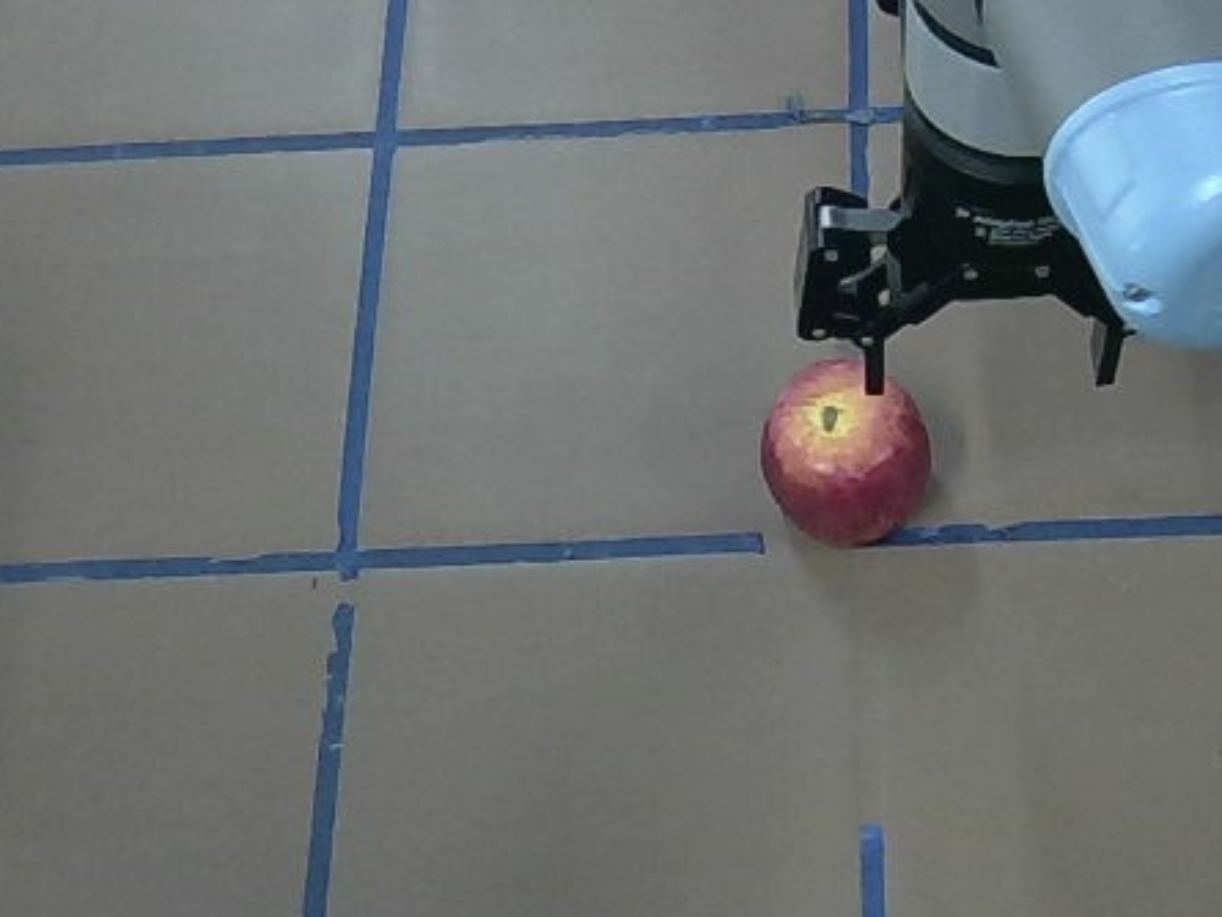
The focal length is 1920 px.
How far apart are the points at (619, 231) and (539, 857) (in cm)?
32.1
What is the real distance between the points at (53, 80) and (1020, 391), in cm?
55.0
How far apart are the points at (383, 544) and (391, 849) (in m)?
0.15
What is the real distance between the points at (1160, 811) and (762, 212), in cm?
35.9
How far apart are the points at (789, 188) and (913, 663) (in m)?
0.26
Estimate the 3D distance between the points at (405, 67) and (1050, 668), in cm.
47.0
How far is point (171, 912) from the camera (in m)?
0.83
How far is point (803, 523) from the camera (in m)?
0.88
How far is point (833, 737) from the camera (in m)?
0.84
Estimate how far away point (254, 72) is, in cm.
102.1
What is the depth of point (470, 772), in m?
0.85
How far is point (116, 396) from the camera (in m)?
0.94
